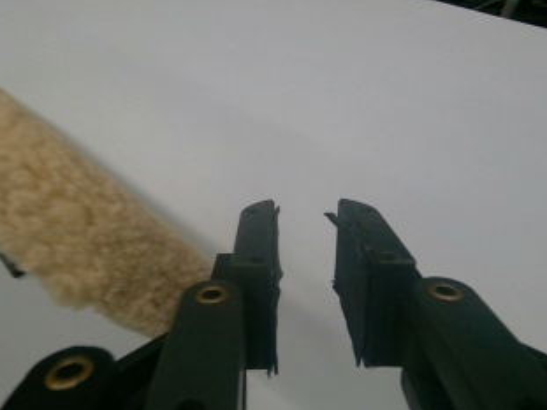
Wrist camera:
Question: how far away is pixel (542, 259) from the camera in this shot
Answer: 0.209 m

Question: Judging from the image, how far is pixel (542, 259) from pixel (496, 55)?
Answer: 0.212 m

Question: How far does pixel (310, 85) lie from the point of view of this shot?
Answer: 0.316 m

Question: How far away does pixel (519, 206) sit from the point where this was shot?
Answer: 0.232 m

Question: camera to pixel (500, 229) distance pls
Answer: 0.222 m

Question: Camera-wise, pixel (88, 53) or pixel (213, 398), which is closer?
Answer: pixel (213, 398)

